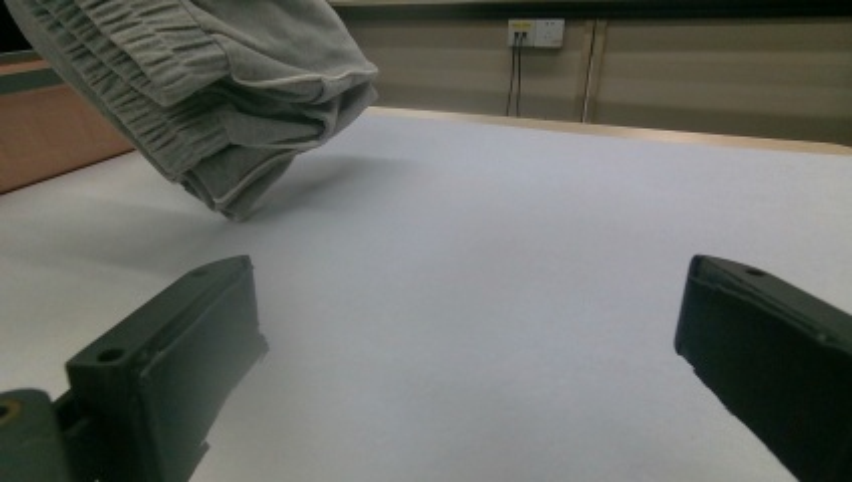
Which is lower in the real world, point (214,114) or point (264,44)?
point (214,114)

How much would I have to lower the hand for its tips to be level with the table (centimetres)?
7.6 cm

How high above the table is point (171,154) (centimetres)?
6.2 cm

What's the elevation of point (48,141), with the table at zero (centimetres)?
3.4 cm

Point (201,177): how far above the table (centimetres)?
4.2 cm

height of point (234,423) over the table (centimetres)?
0.0 cm

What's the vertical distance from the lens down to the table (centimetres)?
14.1 cm

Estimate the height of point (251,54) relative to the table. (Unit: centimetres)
10.7 cm

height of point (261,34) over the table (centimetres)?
11.4 cm

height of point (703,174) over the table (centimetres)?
0.0 cm

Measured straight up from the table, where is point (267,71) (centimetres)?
9.7 cm

